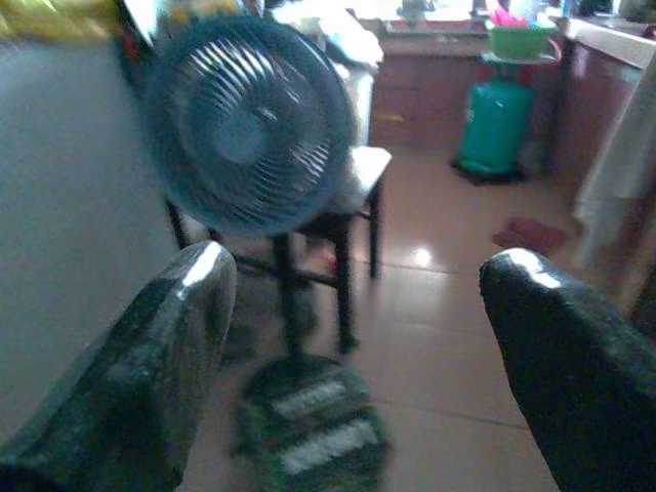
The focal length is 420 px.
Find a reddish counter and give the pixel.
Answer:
(441, 96)

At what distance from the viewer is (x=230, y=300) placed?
3.91 inches

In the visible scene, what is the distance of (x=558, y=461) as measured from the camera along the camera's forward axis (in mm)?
73

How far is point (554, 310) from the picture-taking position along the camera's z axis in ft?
0.24

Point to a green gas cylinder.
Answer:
(493, 124)

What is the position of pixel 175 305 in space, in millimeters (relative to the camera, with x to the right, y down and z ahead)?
(-26, 10, 69)

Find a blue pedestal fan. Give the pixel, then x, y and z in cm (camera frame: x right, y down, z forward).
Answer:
(250, 122), at (-8.7, -13.3, 45.8)

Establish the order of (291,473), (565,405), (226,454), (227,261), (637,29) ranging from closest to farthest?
1. (565,405)
2. (227,261)
3. (291,473)
4. (226,454)
5. (637,29)

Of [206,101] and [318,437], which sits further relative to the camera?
[318,437]

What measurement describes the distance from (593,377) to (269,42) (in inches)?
17.70

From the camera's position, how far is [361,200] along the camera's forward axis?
894 millimetres

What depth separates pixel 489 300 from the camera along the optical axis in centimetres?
9.8

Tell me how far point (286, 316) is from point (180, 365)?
72.1cm

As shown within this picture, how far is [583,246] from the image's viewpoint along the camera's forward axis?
121.3 cm

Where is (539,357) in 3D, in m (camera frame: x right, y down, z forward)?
(0.039, 0.021, 0.077)

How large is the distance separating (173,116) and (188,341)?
46.4 cm

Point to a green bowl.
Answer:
(519, 38)

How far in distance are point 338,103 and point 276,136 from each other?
0.256 ft

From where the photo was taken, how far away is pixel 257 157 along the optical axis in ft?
1.53

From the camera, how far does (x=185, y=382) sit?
70 millimetres

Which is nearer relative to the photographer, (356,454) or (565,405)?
(565,405)
